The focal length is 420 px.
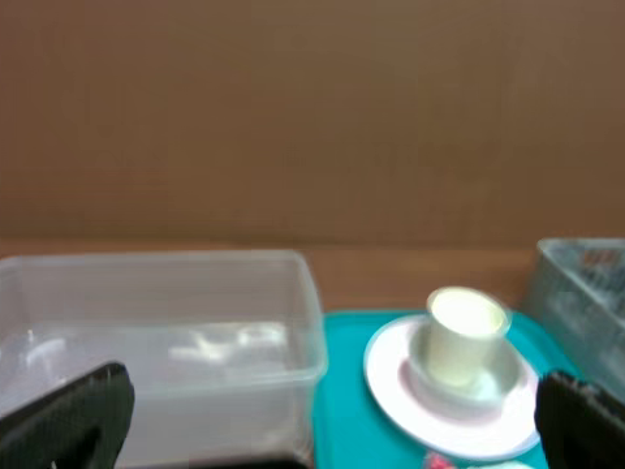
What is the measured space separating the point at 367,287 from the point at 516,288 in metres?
0.227

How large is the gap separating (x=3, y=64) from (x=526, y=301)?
748 millimetres

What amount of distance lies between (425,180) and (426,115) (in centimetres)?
10.4

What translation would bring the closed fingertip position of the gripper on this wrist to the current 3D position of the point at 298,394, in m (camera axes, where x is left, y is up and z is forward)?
(0.015, -0.097, 0.254)

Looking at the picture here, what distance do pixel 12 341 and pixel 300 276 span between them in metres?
0.302

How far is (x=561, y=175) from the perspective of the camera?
681 millimetres

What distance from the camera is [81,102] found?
57.8 cm

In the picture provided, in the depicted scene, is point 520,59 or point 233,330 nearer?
point 233,330

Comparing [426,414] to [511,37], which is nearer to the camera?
[426,414]

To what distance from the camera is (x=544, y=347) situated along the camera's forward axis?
0.496 metres

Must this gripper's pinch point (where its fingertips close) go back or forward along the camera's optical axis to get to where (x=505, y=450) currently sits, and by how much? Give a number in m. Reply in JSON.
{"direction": "forward", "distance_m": 0.265}

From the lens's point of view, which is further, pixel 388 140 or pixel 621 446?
pixel 388 140

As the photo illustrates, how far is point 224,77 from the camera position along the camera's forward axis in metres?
0.574

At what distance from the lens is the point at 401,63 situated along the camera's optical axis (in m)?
0.579

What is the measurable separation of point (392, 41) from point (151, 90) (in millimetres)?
330

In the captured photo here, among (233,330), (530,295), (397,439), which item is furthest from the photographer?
(530,295)

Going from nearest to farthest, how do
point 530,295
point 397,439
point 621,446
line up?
1. point 621,446
2. point 397,439
3. point 530,295

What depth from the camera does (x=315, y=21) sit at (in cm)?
54.7

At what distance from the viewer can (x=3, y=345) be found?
43.0cm

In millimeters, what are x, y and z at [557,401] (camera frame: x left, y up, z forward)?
(-51, -35, 84)

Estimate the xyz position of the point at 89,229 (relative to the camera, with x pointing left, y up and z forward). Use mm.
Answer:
(345, 7, 671)

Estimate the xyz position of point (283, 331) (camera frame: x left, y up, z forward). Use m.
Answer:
(0.034, -0.115, 0.506)

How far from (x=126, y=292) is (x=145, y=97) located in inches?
10.74

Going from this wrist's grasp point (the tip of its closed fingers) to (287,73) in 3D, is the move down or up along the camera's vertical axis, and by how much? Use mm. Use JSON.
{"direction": "up", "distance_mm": 252}

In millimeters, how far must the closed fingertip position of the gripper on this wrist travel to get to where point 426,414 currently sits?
352

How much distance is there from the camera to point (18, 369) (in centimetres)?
43.8

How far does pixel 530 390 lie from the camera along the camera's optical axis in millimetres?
422
